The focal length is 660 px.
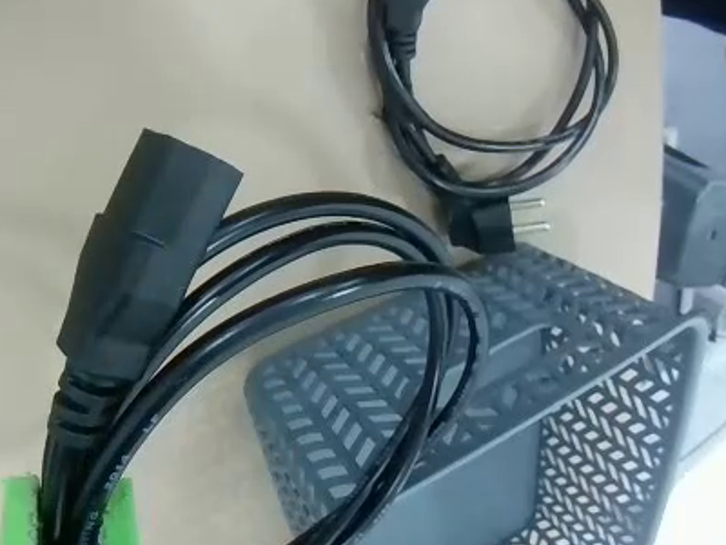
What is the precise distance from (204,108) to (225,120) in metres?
0.011

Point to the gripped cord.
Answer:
(229, 333)

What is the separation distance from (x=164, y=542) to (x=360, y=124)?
239 mm

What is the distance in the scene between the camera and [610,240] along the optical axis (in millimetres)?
307

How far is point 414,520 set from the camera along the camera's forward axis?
36.1 cm

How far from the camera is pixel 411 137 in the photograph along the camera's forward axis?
0.271m

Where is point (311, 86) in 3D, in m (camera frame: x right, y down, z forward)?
(-0.020, -0.077, 0.266)

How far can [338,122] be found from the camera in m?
0.273

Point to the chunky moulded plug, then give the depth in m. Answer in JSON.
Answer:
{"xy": [142, 246], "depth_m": 0.105}

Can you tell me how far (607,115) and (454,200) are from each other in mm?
85

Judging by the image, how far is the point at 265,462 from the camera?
31.8 centimetres

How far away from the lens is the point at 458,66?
0.894 feet

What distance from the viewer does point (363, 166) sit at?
0.919 ft

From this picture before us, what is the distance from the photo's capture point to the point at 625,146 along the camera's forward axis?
29.3cm

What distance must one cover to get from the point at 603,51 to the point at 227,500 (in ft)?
0.941

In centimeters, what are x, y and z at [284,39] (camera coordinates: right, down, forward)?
(-3.0, -9.6, 25.9)
